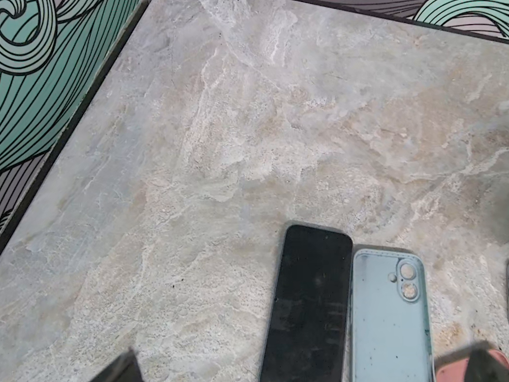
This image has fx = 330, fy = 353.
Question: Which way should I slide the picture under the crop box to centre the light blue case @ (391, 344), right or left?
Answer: Left

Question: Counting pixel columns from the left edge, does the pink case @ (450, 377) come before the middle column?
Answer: No

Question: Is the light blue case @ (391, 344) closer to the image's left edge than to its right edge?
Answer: No

